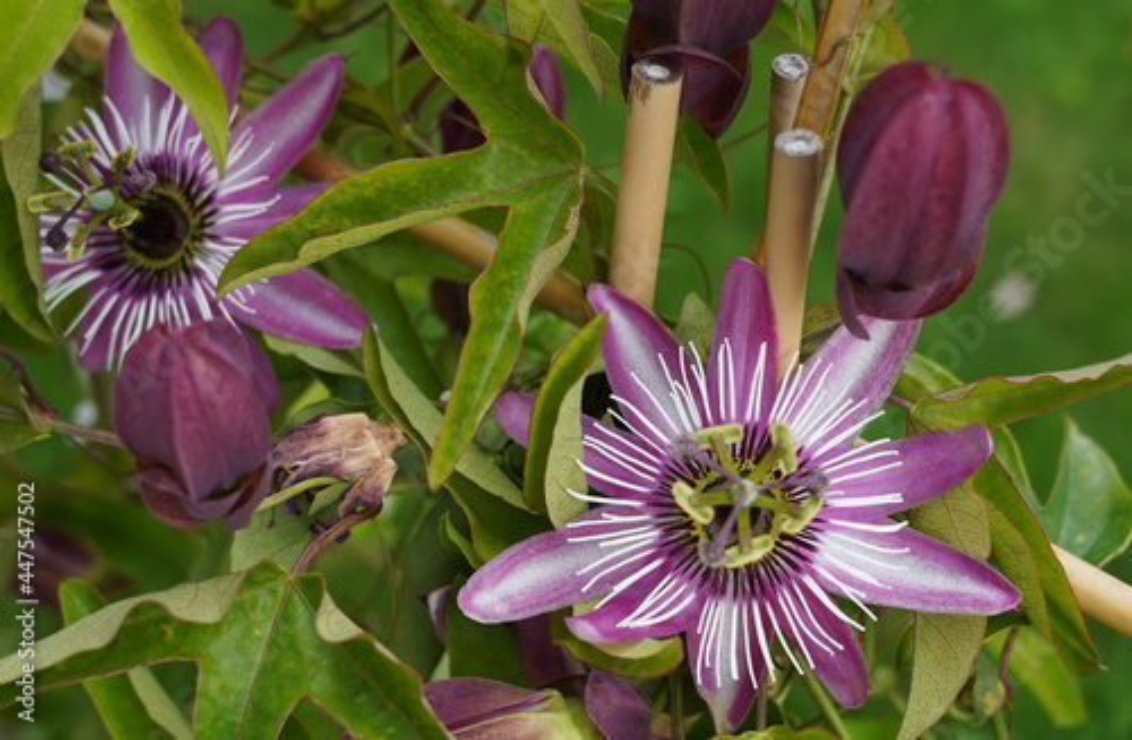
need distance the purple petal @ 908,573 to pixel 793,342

About 4.2 centimetres.

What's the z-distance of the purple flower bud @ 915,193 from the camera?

About 29.4 centimetres.

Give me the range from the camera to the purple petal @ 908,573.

About 33.2 centimetres.

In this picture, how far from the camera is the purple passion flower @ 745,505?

About 33.6 centimetres.

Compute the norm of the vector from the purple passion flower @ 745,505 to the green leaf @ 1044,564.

About 5.2 centimetres.

